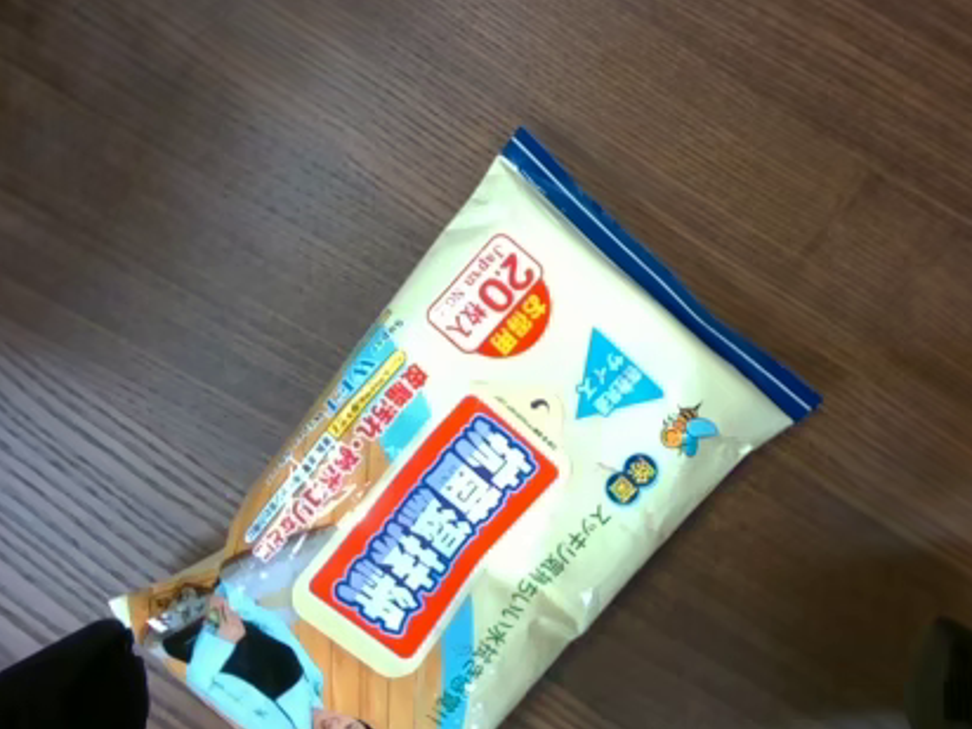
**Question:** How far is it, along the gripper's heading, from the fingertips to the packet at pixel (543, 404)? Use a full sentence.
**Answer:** Moving straight along its axis, the tool tip reaches the level of the packet at pixel (543, 404) after 15.6 centimeters.

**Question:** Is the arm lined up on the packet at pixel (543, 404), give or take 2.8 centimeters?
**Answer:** Nope.

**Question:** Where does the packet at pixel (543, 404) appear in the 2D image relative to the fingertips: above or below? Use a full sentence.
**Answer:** The packet at pixel (543, 404) appears above the fingertips in the 2D image.

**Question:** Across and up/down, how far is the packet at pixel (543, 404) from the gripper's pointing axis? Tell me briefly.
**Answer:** You'd move 0.6 centimeters right and 4.4 centimeters down.

